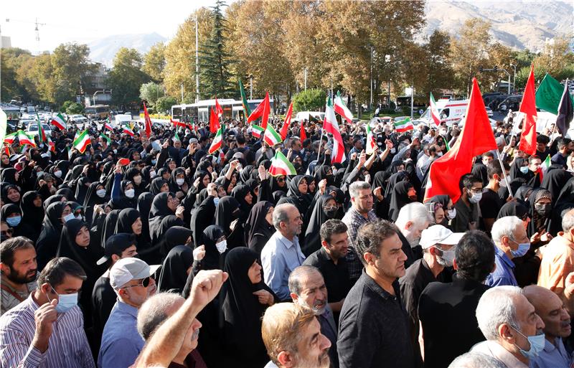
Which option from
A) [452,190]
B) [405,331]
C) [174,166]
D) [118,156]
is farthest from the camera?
[118,156]

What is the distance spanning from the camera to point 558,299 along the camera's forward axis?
3094 millimetres

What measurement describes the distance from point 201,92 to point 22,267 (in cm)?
5007

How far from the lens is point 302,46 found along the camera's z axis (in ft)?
140

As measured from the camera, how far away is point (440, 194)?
5703mm

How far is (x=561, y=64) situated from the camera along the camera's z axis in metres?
54.5

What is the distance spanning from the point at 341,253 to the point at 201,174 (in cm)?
479

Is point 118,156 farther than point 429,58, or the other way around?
point 429,58

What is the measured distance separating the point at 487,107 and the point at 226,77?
79.0 feet

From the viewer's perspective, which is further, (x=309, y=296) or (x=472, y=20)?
(x=472, y=20)

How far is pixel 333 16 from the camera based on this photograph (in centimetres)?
4119

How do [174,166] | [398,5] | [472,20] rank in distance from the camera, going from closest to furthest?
[174,166]
[398,5]
[472,20]

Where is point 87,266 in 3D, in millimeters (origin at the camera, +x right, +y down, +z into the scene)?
(-2042, 843, 5246)

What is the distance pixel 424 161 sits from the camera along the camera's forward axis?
9.49 metres

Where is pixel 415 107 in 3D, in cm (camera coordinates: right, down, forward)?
(1142, -675, 4553)

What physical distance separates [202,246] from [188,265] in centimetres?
30

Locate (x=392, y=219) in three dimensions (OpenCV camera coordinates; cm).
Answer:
(140, 48, 686)

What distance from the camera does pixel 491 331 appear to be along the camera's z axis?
266cm

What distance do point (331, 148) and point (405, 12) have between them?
1204 inches

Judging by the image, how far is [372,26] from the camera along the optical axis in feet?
128

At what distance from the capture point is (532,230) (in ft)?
19.3

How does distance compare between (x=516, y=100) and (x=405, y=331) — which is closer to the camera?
(x=405, y=331)

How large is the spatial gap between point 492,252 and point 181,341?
82.4 inches
